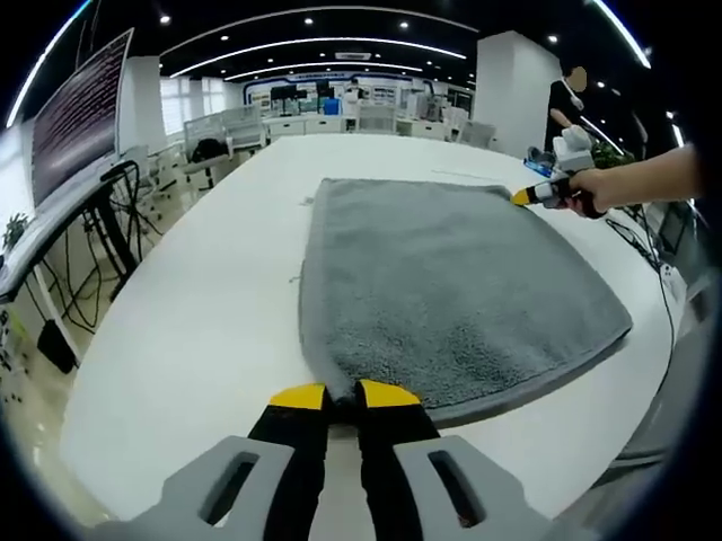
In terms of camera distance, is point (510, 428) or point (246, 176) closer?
point (510, 428)

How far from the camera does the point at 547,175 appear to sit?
2.395 ft

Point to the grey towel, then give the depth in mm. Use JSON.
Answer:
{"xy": [451, 282], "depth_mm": 181}

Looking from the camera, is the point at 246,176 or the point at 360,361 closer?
the point at 360,361

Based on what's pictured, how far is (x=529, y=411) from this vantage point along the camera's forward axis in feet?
0.334

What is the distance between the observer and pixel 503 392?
4.27 inches

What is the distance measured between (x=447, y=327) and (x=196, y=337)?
0.178 metres

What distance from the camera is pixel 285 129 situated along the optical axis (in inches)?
89.02

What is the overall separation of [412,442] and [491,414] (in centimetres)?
8.0

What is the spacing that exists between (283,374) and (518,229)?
0.328 m

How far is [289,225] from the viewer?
0.263m

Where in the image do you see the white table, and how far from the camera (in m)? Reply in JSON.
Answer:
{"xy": [192, 304], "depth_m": 0.167}

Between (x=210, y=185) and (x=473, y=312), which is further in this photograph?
(x=210, y=185)

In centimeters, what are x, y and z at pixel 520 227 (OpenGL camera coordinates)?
(23.8, 6.8, -27.7)

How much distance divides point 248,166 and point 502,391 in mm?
622

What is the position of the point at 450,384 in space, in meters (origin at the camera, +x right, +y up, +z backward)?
(0.054, -0.062, -0.116)

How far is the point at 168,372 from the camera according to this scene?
4.66 inches

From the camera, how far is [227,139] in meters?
1.973

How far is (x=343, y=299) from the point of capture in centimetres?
16.5
